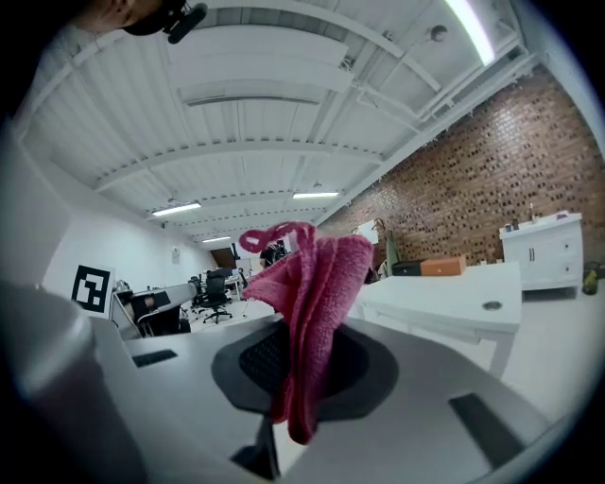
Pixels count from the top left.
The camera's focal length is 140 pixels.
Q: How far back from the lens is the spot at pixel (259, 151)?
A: Approximately 6.3 ft.
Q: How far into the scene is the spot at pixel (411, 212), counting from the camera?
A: Roughly 7.5 ft from the viewpoint.
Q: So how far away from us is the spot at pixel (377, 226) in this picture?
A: It's roughly 8.8 ft from the lens.
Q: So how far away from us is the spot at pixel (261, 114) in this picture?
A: It's roughly 4.8 ft from the lens.
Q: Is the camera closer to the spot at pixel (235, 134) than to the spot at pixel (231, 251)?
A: Yes
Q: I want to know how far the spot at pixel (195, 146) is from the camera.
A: Looks like 5.2 ft.
